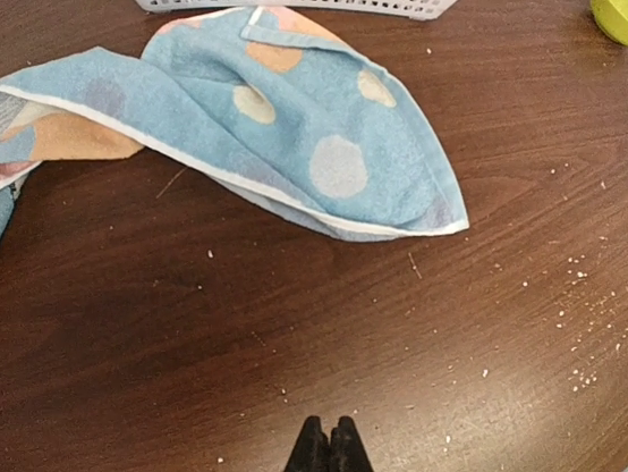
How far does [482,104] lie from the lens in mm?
291

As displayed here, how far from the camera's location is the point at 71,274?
0.710ft

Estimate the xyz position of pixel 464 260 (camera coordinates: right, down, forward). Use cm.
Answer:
(10.3, 1.7, 24.8)

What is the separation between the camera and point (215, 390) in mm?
208

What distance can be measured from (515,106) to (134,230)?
12.81 inches

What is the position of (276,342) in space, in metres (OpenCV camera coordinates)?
(-0.023, 0.063, 0.220)

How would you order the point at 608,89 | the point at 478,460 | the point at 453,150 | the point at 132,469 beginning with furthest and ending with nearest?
1. the point at 608,89
2. the point at 453,150
3. the point at 478,460
4. the point at 132,469

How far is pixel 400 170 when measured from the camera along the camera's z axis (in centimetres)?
25.8

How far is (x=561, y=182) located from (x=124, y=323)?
1.157ft

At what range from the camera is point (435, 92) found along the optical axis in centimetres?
28.9

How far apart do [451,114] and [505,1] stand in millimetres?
217

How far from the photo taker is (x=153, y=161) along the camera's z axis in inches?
9.63

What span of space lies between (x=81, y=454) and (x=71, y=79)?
0.820 ft

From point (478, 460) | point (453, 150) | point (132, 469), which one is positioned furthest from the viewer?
point (453, 150)

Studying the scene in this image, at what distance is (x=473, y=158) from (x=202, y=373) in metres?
0.245

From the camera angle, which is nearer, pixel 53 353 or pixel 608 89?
pixel 53 353

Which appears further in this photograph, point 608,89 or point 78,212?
point 608,89

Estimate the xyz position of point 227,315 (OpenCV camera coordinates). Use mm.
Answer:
(-52, 48, 221)

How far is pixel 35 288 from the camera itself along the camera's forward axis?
0.210 metres

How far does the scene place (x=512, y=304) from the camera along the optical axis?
9.57 inches

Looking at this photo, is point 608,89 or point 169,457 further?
point 608,89

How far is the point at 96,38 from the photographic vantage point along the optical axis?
0.273 metres

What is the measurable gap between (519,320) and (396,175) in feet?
0.449
